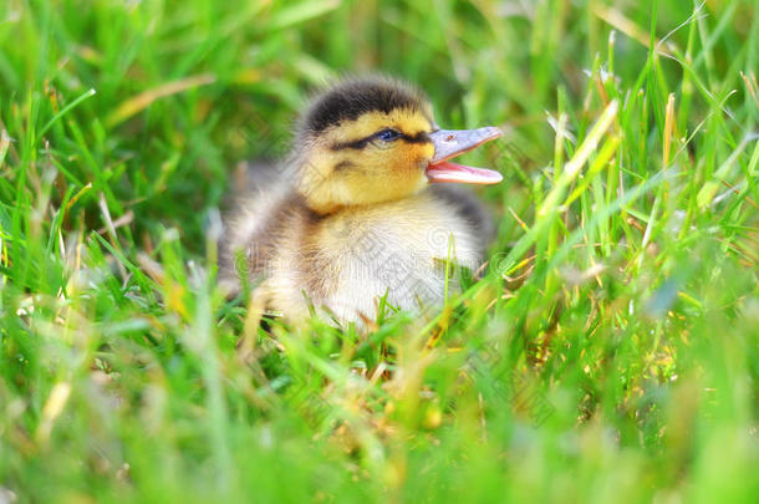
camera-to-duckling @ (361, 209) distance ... 326 millimetres
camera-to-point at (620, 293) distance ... 285 millimetres
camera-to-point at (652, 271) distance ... 283 millimetres
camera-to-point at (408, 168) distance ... 325 millimetres
